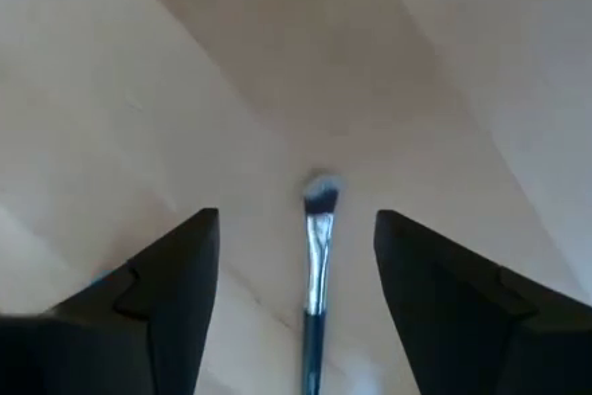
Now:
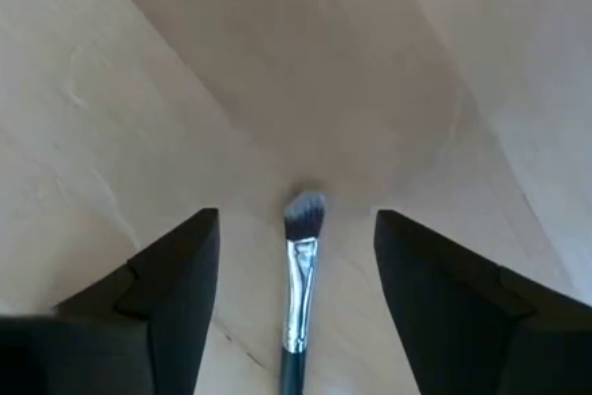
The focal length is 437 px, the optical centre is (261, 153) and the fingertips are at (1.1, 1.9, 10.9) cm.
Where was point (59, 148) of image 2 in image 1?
[117, 139]
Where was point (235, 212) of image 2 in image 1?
[261, 191]
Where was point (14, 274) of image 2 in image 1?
[80, 243]
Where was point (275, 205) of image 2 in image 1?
[295, 184]
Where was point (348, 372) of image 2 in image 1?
[363, 333]
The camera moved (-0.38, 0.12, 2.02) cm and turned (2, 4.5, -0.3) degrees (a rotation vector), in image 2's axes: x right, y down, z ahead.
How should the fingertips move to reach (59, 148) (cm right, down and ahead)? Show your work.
In image 1: (117, 139)
Lens distortion: small
Without the rotation = (117, 139) rotated by (-2, -4.5, 0.3) degrees = (78, 153)
Parallax in x = 78 - 59 = 19 px
Pixels from centre = 78 - 261 = -183 px
Depth = (focal length * move right - pixels from centre * move ahead) / parallax = (437 * (-0.38) - (-183) * 2.02) / 19 = (-166.06 - (-369.66)) / 19 = 203.6 / 19 = 10.7 cm
Right of the camera = (x - centre x) * depth / focal length = (59 - 261) * 10.7 / 437 = -4.9 cm
Down from the camera = (y - centre y) * depth / focal length = (148 - 153) * 10.7 / 437 = -0.1 cm
Offset = (right, down, depth) - fingertips = (-4.9, -0.1, 10.7) - (1.1, 1.9, 10.9) = (-6.0, -2.0, -0.2) cm
Between the fingers? no
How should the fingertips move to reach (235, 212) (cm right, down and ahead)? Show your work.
In image 1: (261, 191)
Lens distortion: small
Without the rotation = (261, 191) rotated by (-2, -4.5, 0.3) degrees = (226, 206)
Parallax in x = 226 - 235 = -9 px, too small to triangulate
Depth by eye ≈ 11.6 cm
Right of the camera = (x - centre x) * depth / focal length = (235 - 261) * 11.6 / 437 = -0.7 cm
Down from the camera = (y - centre y) * depth / focal length = (212 - 153) * 11.6 / 437 = 1.6 cm
Offset = (right, down, depth) - fingertips = (-0.7, 1.6, 11.6) - (1.1, 1.9, 10.9) = (-1.8, -0.3, 0.7) cm
Between the fingers? maybe
